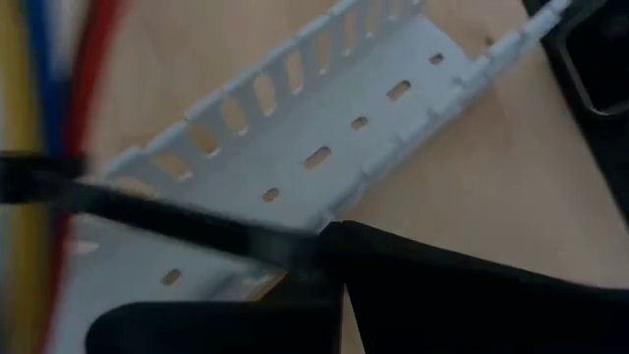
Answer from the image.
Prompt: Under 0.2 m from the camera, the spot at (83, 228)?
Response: Yep.

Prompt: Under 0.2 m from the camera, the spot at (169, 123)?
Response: Yep.

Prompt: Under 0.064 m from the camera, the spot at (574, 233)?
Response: Nope.

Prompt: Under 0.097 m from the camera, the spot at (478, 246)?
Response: Nope.

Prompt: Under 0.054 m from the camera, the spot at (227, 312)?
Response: Yep.

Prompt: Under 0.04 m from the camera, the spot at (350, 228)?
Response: Nope.

